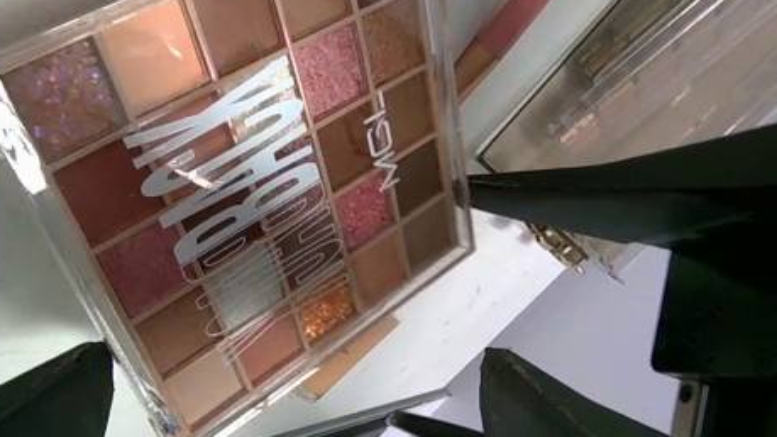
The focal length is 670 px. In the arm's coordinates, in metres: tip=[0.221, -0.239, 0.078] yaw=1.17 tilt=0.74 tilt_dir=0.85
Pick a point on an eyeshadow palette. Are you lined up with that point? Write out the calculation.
Eyeshadow palette: pixel (231, 146)
Going straight down, the gripper lands at: (240, 300)
Gap right in the image ≈ 0.015 m
Gap up in the image ≈ 0.029 m
Image right, in the arm's axes = (cos(yaw), sin(yaw)) = (cos(1.17), sin(1.17)) = (0.390, 0.921)
Image up, in the arm's axes = (-sin(yaw), cos(yaw)) = (-0.921, 0.390)
Move = gap right × image right + gap up × image up = 0.015 × (0.390, 0.921) + 0.029 × (-0.921, 0.390) = (-0.021, 0.025) m
Goal = tip + move = (0.221, -0.239) + (-0.021, 0.025) = (0.200, -0.214) m
Distance to move = √((-0.021)² + 0.025²) = 0.033 m
Lined up (within 0.02 m)? 0.033 ≥ 0.02, so no
